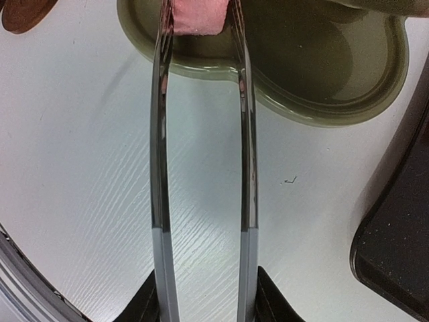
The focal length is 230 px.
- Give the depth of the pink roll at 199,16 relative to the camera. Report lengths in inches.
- 5.0in
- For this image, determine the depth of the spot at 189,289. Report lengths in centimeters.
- 17.5cm
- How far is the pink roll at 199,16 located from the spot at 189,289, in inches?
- 8.1in
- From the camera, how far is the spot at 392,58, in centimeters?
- 13.3cm
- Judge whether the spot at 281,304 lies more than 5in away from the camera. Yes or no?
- no
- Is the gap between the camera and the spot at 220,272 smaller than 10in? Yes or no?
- yes
